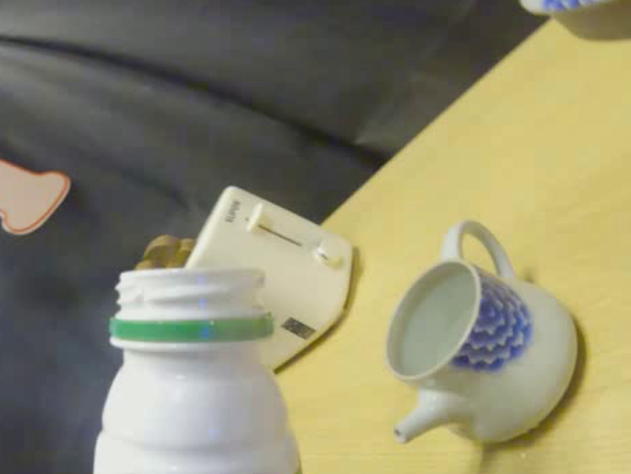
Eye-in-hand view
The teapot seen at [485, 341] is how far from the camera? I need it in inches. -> 5.8 in
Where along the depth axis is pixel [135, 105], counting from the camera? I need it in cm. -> 72.3 cm
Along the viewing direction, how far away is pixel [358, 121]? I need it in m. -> 0.759 m
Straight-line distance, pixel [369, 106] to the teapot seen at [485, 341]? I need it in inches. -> 27.0 in
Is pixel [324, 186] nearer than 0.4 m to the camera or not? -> no
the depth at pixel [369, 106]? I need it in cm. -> 75.7 cm
